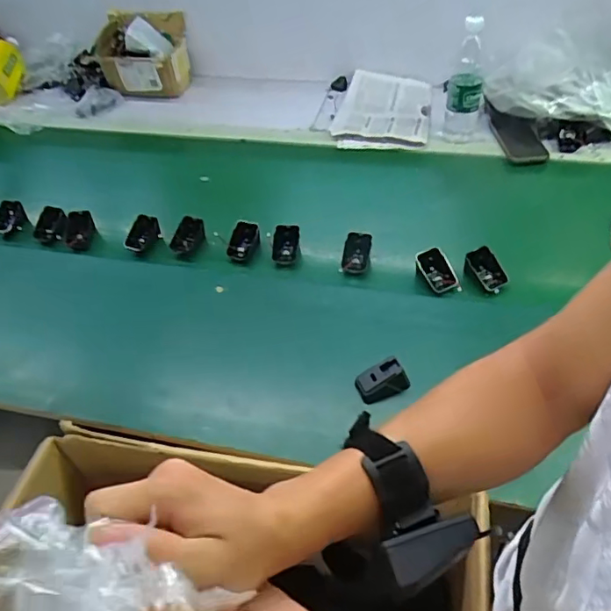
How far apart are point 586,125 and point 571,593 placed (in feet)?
3.180

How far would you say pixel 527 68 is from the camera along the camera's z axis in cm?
102.0

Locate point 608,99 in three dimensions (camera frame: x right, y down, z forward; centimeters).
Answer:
(58.6, -39.8, 102.6)

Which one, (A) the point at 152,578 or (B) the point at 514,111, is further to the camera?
(B) the point at 514,111

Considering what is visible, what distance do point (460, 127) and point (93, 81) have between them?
872 millimetres

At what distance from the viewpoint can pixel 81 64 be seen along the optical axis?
1269 millimetres

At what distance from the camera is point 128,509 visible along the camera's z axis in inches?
10.98

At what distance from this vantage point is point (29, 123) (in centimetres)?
123.4

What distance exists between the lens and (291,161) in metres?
1.104

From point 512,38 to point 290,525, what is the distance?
3.535 feet

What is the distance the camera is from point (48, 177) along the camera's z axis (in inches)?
47.84

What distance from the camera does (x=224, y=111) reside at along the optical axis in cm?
121.8

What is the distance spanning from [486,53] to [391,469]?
96.5cm

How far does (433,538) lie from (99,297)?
764mm

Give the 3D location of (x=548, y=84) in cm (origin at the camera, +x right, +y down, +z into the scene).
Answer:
(47.7, -43.4, 104.3)

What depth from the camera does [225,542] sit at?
27.8 cm

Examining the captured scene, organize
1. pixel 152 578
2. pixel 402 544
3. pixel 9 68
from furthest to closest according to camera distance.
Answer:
pixel 9 68 > pixel 402 544 > pixel 152 578

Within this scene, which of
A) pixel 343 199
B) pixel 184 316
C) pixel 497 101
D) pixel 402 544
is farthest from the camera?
pixel 497 101

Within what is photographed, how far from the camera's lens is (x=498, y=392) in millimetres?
368

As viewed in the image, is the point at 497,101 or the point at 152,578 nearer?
the point at 152,578

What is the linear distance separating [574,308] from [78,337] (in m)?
0.802

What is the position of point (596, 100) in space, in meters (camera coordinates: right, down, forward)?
(0.566, -0.399, 1.034)

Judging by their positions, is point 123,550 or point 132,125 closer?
point 123,550
